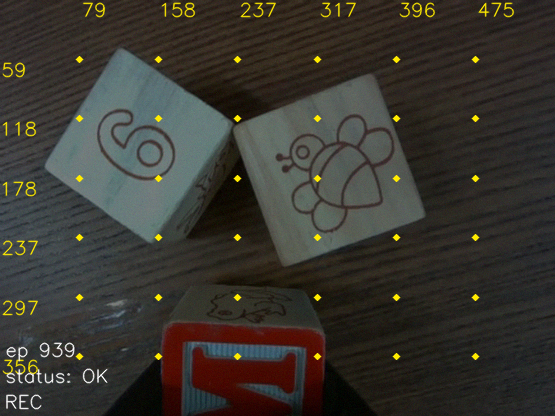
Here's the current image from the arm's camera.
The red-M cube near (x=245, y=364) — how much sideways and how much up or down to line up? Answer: right by 0.1 cm, up by 1.6 cm
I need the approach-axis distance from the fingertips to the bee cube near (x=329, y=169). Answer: 0.7 cm
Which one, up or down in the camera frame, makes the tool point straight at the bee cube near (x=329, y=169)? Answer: up
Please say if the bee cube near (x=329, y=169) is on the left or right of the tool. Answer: right
